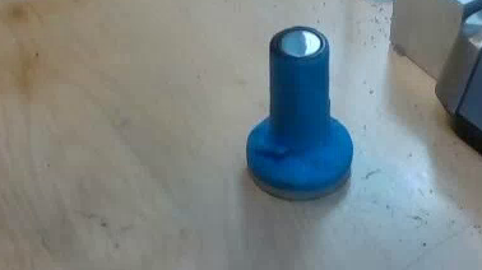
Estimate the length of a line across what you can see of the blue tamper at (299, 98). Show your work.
Physical span ≈ 7.7 cm
Opposite edges: (299, 26), (299, 199)
Span in the image = 199 − 26 = 173 px
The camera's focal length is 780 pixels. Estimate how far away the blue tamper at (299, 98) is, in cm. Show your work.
Distance = focal length × physical span / span in the image = 780 × 7.7 / 173 = 34.7 cm
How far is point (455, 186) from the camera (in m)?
0.365
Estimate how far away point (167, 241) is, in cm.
34.3
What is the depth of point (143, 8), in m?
0.459
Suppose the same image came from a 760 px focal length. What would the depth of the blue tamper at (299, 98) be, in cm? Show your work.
Distance = focal length × physical span / span in the image = 760 × 7.7 / 173 = 33.8 cm
